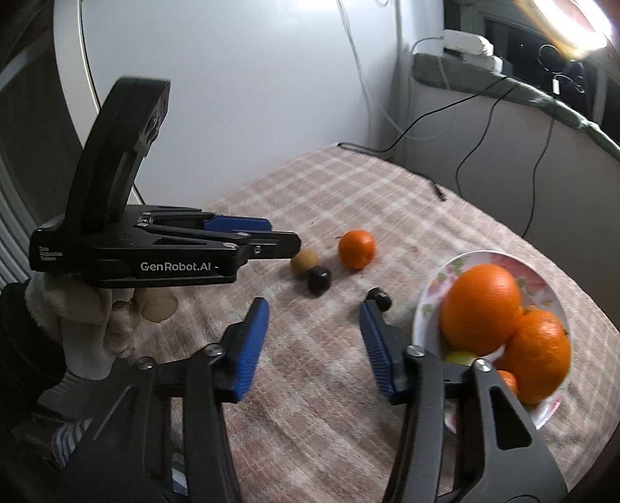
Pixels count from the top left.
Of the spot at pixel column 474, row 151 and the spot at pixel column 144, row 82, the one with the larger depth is the spot at pixel column 474, row 151.
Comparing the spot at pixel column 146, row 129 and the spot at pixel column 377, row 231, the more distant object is the spot at pixel column 377, row 231.
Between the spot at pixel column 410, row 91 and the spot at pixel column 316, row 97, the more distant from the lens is the spot at pixel column 410, row 91.
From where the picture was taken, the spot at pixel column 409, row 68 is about 43.2 cm away.
